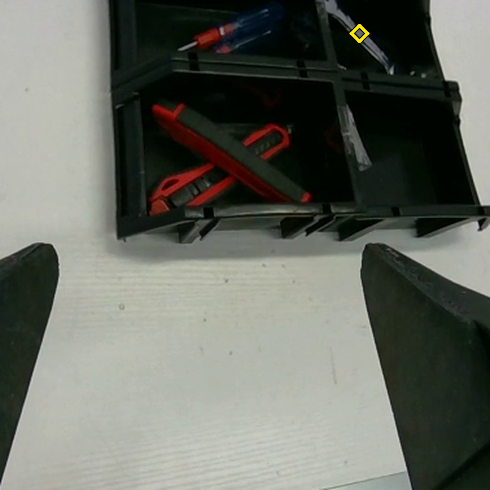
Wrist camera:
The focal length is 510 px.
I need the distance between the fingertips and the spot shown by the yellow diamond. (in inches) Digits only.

16.0

